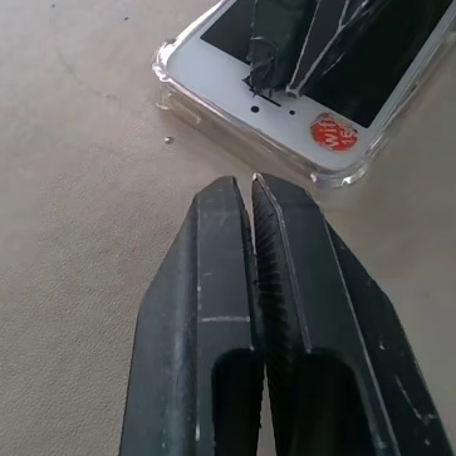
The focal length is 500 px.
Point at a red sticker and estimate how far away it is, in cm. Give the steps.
Pixel: (334, 131)
Endpoints: (311, 122), (352, 146)
Size in the image = sqrt((352 - 311)**2 + (146 - 122)**2) = 48 px
Physical size ~ 1.1 cm
Distance = focal length * physical size / size in the image = 500 * 1.1 / 48 = 11.5 cm
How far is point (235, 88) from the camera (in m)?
0.123
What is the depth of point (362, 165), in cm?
11.4
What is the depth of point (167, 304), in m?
0.066
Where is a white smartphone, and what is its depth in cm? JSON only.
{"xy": [225, 68], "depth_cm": 12.6}
